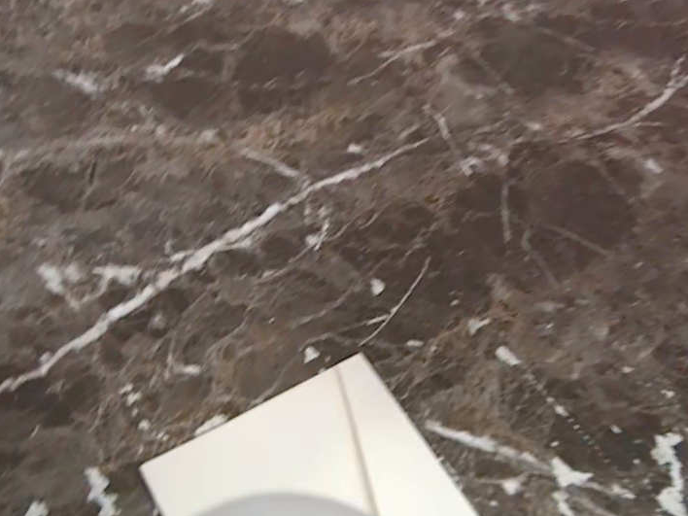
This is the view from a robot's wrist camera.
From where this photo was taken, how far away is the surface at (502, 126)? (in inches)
The surface at (502, 126) sits about 16.6 inches away.
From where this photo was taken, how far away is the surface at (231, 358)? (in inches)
The surface at (231, 358) sits about 10.9 inches away.
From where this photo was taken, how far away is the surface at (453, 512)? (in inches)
The surface at (453, 512) sits about 10.2 inches away.
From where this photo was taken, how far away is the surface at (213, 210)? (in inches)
The surface at (213, 210) sits about 12.8 inches away.
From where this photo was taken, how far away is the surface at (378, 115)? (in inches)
The surface at (378, 115) sits about 15.7 inches away.
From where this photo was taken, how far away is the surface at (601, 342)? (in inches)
The surface at (601, 342) sits about 13.2 inches away.
